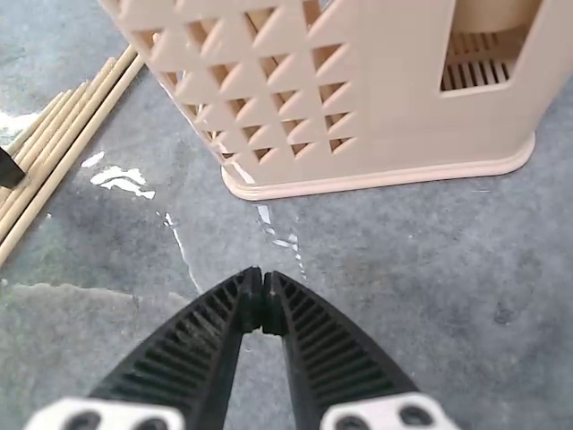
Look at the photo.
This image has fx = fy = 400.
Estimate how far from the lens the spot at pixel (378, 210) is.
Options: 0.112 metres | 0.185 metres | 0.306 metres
0.185 metres
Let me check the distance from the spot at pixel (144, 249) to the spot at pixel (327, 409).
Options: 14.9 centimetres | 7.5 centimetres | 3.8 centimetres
14.9 centimetres
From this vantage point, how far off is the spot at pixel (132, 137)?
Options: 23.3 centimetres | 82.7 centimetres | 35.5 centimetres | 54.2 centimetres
23.3 centimetres
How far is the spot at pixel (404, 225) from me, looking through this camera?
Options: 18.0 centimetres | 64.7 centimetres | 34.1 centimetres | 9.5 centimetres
18.0 centimetres
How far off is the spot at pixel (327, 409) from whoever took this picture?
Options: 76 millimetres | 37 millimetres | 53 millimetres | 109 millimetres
76 millimetres
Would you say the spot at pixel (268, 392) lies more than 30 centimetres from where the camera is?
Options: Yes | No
No
